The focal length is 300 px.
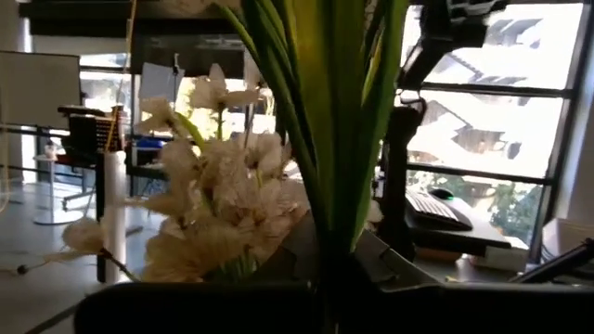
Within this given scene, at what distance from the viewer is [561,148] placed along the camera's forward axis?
105.64 inches

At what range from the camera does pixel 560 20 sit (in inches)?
100.50

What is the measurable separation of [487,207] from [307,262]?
346.1cm

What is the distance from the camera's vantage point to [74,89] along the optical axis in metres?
3.126

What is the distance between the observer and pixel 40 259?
90.46 inches

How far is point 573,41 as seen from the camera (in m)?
2.548

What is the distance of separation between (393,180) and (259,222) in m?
0.474

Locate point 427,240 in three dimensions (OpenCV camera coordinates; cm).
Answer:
(38.7, 21.5, 90.6)

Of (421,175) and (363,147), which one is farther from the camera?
(421,175)

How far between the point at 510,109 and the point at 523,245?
1.315 meters

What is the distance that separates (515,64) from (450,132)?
78.8 cm

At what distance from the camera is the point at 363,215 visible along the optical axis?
0.085 meters

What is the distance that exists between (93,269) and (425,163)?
9.966 ft

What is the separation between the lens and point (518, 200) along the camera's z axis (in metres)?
2.883

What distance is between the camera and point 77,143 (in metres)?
2.129

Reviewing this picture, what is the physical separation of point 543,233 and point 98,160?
3.633 m

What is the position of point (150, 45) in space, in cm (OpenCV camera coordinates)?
(-166.8, -138.8, 333.8)

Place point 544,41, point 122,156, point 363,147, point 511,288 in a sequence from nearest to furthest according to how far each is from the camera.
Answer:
point 511,288 → point 363,147 → point 122,156 → point 544,41

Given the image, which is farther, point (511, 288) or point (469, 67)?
point (469, 67)

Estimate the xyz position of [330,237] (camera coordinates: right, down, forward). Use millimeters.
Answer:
(8, 18, 78)

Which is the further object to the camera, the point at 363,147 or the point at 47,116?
the point at 47,116

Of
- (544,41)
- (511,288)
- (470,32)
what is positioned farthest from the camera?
(544,41)

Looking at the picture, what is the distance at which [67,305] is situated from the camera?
181.8 cm
